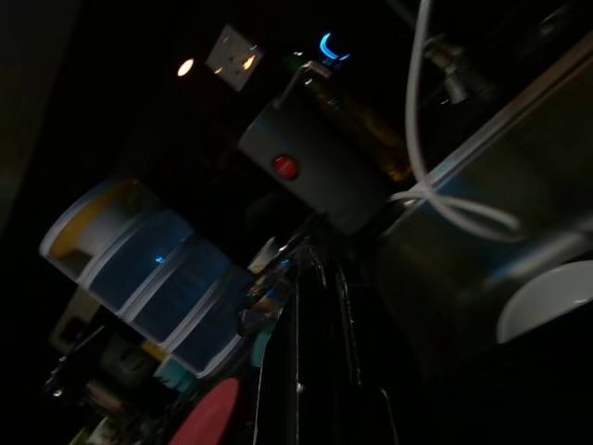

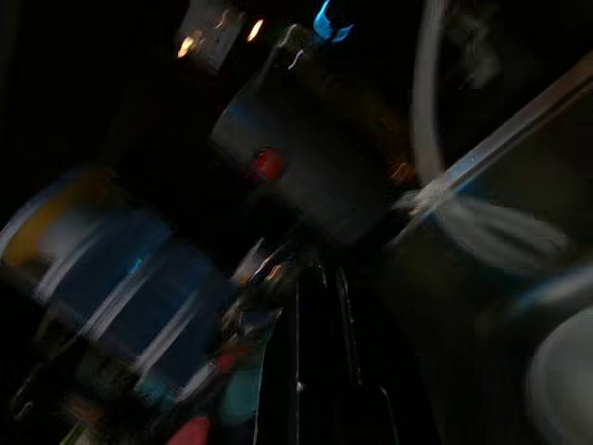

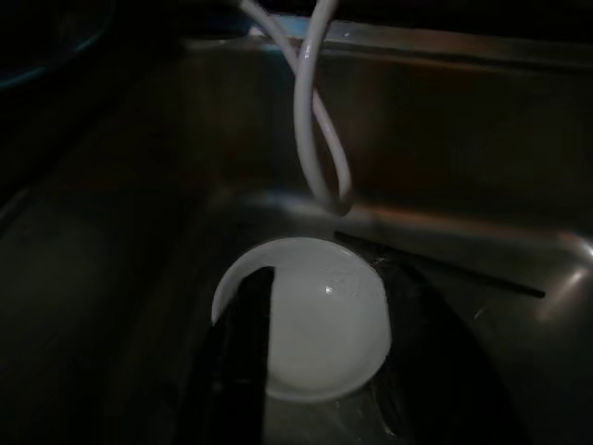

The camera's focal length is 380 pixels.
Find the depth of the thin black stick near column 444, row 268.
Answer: 389 mm
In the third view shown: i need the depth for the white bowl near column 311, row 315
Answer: 335 mm
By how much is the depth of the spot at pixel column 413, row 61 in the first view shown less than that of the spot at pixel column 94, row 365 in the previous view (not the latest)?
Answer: 442 mm
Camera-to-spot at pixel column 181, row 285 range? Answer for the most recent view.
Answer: 343 mm
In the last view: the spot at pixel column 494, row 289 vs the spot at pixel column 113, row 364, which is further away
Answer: the spot at pixel column 494, row 289
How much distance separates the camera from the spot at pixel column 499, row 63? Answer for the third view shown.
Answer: 283 mm
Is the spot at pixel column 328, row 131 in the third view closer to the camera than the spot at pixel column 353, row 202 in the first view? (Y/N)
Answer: Y
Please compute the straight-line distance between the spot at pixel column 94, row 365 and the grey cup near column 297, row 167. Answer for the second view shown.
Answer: 711 mm
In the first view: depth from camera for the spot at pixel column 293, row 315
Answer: 80 mm
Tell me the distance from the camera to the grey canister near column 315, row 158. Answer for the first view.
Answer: 591 mm
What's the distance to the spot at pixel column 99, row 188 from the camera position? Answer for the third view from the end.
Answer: 716 mm
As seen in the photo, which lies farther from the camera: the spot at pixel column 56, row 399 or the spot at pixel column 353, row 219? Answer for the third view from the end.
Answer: the spot at pixel column 56, row 399
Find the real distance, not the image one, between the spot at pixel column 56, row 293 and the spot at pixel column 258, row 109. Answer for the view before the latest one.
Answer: 440 mm
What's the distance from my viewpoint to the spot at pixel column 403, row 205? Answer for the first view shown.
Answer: 586 mm
